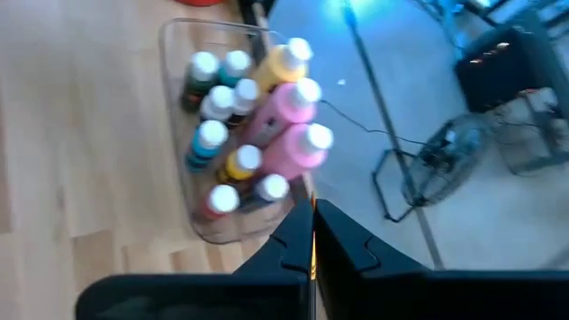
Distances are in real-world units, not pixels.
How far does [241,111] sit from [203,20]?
0.21 meters

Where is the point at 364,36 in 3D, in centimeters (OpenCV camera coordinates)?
(55.7, -86.5, 202.0)

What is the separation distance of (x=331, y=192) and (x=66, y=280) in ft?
4.23

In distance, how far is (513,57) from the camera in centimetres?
209.5

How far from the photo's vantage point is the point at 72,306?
294 mm

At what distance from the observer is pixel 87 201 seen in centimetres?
32.6

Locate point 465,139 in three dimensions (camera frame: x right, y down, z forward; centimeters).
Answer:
(81.7, -9.2, 130.1)

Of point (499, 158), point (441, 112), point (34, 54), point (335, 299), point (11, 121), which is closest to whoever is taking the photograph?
point (335, 299)

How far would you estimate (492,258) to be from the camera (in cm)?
192.0

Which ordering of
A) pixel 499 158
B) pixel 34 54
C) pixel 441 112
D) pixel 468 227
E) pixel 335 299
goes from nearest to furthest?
pixel 335 299 < pixel 34 54 < pixel 468 227 < pixel 441 112 < pixel 499 158

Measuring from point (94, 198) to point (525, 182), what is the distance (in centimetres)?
304.3

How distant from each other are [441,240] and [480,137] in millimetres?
786

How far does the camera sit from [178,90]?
410 millimetres

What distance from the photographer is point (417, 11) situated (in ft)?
8.01

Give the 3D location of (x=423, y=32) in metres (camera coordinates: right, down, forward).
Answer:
(1.152, -1.056, 2.381)

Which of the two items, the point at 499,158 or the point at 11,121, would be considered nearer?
the point at 11,121

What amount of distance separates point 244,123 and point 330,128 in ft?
4.08

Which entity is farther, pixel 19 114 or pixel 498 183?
pixel 498 183

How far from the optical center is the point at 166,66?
413 mm

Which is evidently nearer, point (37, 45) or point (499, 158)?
point (37, 45)

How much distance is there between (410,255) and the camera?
1.62 metres

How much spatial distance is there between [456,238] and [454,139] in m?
0.81

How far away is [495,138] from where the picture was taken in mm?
2361
